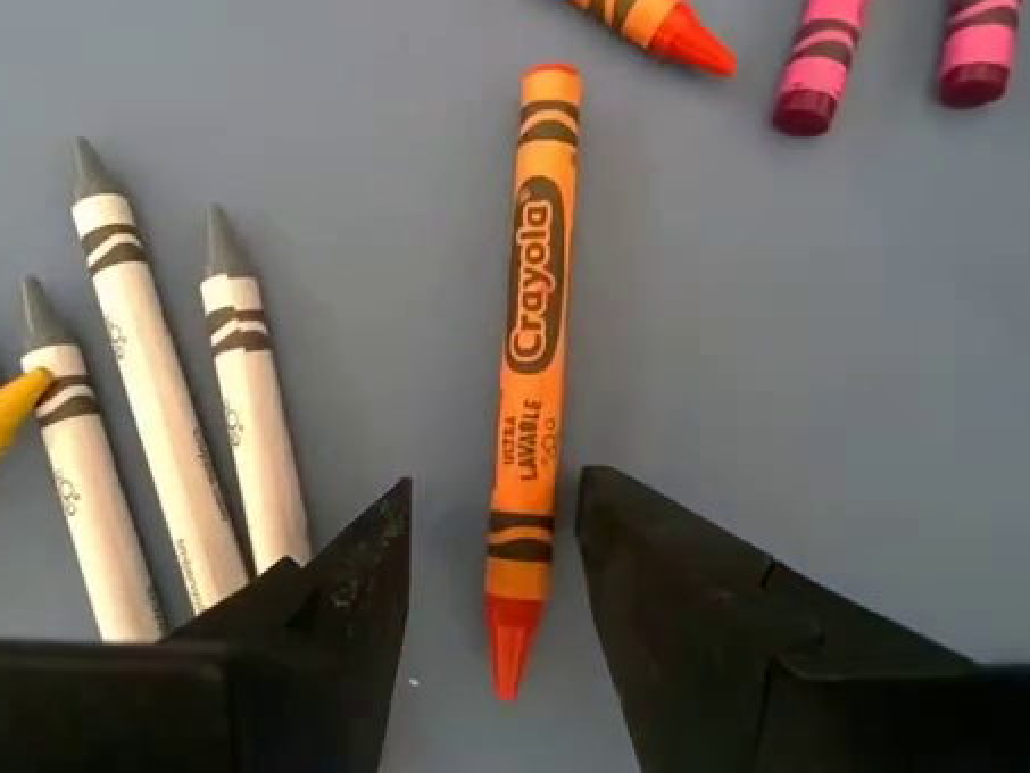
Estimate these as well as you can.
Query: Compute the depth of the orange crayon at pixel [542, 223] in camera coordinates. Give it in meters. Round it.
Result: 0.11 meters
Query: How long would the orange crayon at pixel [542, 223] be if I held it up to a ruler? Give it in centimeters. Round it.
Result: 9 centimeters
